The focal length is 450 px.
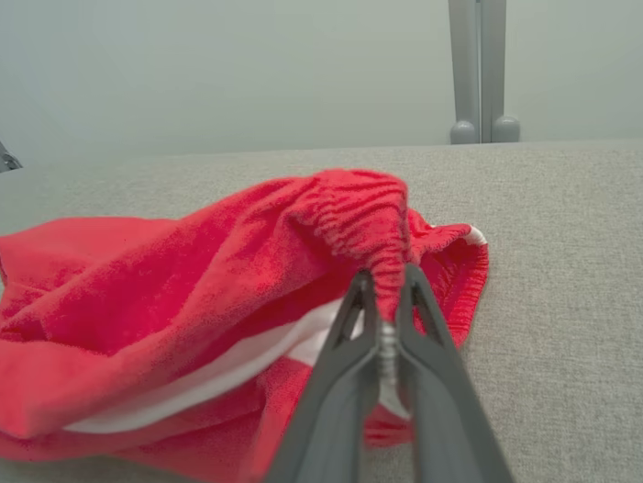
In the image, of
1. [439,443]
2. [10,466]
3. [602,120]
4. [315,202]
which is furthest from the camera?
[602,120]

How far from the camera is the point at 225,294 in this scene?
0.116 meters

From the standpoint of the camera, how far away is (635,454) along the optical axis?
16.4cm

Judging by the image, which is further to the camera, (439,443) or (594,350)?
(594,350)

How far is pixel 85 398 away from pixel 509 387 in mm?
168

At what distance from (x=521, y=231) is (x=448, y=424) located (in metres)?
0.238

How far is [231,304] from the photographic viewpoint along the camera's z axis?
0.382ft

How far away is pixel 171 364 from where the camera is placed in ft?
0.433

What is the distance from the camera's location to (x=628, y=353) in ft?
0.638

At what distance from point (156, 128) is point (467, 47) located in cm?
57.7

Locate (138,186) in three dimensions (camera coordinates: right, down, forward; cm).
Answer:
(-17.5, -5.3, 45.5)

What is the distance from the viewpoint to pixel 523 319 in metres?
0.222

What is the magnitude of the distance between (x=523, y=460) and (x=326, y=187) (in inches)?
5.74

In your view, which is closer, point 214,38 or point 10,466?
point 10,466

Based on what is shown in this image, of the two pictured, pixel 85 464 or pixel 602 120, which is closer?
pixel 85 464

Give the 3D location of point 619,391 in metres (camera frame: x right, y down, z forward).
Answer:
(0.131, 0.066, 0.183)

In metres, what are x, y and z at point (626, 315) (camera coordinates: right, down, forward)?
(0.153, 0.037, 0.209)

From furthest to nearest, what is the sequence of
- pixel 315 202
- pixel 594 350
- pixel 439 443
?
pixel 594 350 → pixel 315 202 → pixel 439 443

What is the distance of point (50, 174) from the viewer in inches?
21.59

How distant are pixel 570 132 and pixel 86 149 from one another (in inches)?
35.95

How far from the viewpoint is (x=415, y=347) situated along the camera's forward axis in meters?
0.078

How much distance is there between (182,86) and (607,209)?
0.715 meters

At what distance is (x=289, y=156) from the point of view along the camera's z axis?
0.447 metres
